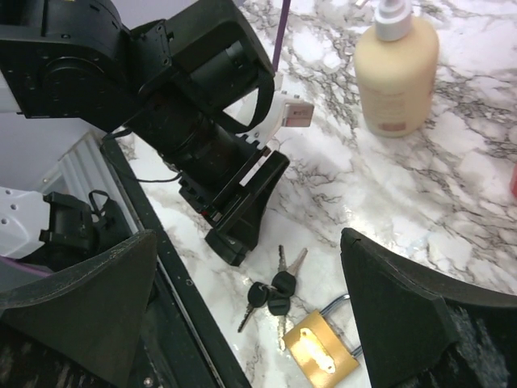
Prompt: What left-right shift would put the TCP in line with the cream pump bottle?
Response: Right by 13.0 cm.

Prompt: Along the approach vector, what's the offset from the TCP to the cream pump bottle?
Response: About 19.4 cm.

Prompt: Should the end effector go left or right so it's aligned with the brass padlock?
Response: Right.

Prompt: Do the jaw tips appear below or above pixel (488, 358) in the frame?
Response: Above.

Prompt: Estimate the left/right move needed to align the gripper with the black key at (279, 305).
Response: Right by 2.7 cm.

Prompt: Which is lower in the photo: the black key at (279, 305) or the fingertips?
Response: The black key at (279, 305).

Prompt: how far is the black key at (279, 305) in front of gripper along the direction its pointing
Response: About 5.6 cm.

